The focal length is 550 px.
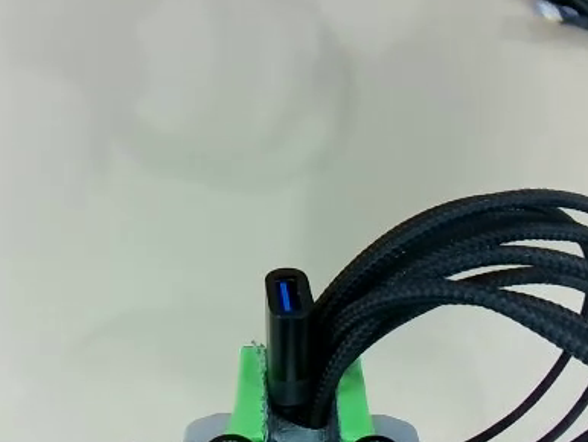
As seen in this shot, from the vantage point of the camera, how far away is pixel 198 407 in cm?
33.2

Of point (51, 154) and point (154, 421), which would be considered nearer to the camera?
point (51, 154)

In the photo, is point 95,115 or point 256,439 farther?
point 95,115

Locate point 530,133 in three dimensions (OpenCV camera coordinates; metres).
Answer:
(0.137, -0.052, 0.296)

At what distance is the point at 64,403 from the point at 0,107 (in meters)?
0.193

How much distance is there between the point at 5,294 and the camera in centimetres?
31.1

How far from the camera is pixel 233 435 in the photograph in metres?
0.106

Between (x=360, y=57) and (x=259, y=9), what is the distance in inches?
2.32

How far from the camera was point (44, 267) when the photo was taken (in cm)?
30.7

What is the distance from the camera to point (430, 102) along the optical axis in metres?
0.291

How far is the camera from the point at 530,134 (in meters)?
0.296

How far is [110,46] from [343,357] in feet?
0.745

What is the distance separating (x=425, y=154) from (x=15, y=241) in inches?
9.64

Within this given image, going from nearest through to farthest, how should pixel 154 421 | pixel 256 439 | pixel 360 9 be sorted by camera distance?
pixel 256 439
pixel 360 9
pixel 154 421

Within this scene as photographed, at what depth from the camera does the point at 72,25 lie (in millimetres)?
274

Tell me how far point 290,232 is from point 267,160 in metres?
0.042

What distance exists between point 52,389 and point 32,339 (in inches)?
1.48

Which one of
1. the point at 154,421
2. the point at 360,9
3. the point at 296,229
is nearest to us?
the point at 360,9

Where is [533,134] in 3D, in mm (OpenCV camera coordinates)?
(139, -51, 296)

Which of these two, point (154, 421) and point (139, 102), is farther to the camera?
point (154, 421)

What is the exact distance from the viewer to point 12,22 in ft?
0.892

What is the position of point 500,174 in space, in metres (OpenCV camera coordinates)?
(0.119, -0.027, 0.301)

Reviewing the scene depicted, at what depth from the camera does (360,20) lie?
0.916 feet
